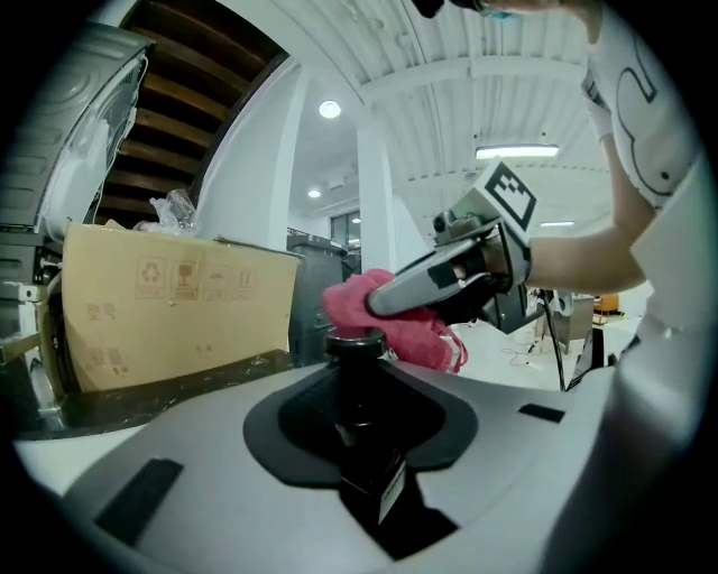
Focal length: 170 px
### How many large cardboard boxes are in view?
just one

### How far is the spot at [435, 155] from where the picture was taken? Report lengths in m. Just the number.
2.014

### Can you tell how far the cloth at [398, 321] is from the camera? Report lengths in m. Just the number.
0.154

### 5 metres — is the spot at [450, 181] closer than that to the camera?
Yep

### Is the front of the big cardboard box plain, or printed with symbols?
printed

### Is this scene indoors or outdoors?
indoors

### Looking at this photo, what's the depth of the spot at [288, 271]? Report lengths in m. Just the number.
0.440

